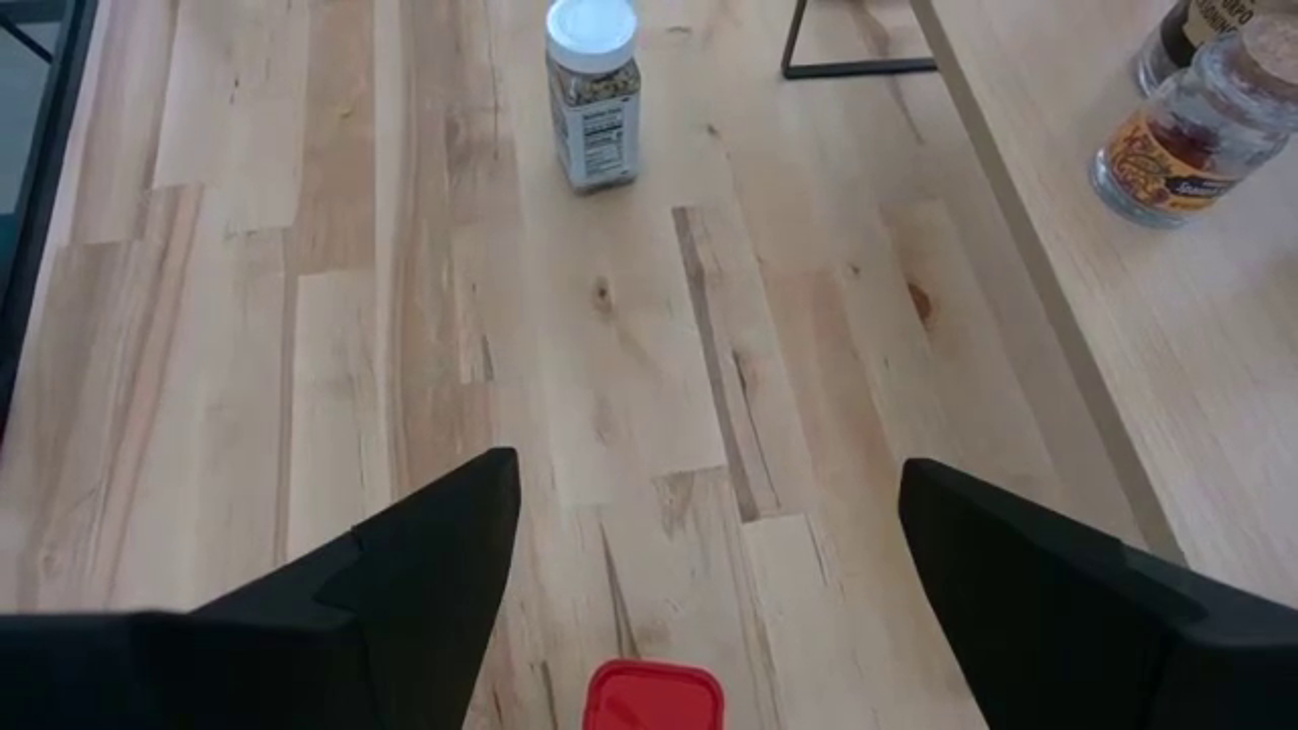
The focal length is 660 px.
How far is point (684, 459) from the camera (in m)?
0.346
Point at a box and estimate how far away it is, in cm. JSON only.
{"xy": [654, 696], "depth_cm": 22.6}
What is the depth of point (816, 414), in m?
0.360
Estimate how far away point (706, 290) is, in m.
0.387
